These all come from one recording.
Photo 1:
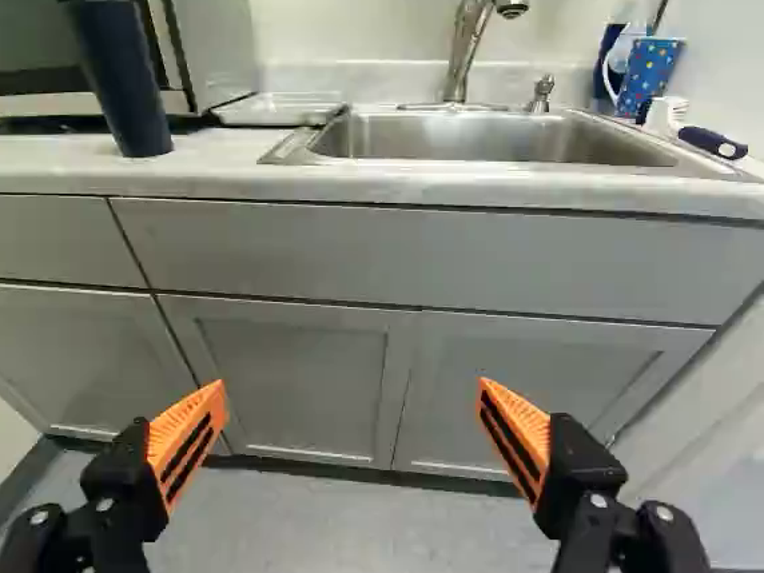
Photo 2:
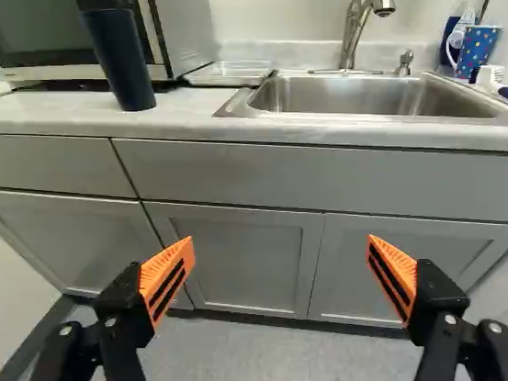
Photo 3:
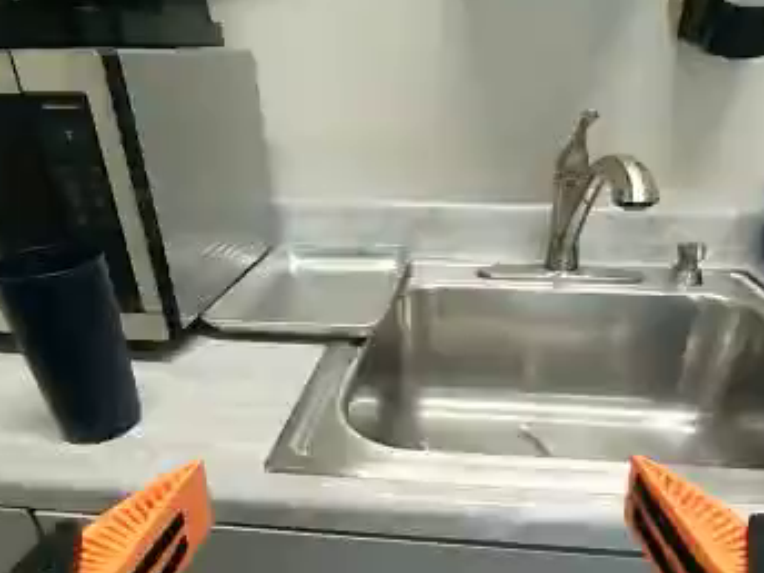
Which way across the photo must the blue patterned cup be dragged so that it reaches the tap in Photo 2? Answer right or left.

left

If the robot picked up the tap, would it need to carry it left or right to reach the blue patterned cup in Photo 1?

right

